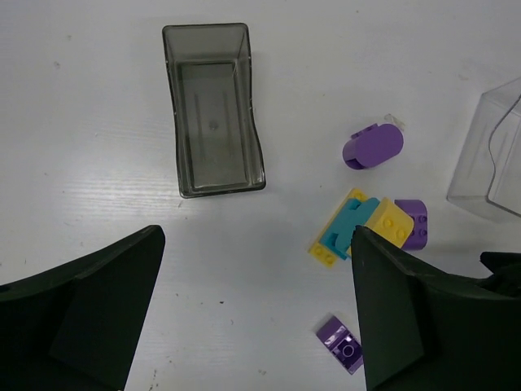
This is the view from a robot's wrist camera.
(1) How far ahead of your fingertips is the grey container located at (208, 56), counting only the way the gripper faces? Tell me briefly.
Solution: About 0.260 m, forward only.
(2) What's the forward offset of the small purple lego located at (334, 334) from the fingertips along the tool axis? Tell me briefly.
Solution: Estimated 0.028 m.
(3) Figure out whether the small purple lego located at (334, 334) lies left or right of the hand. Tell me briefly.
Solution: Right.
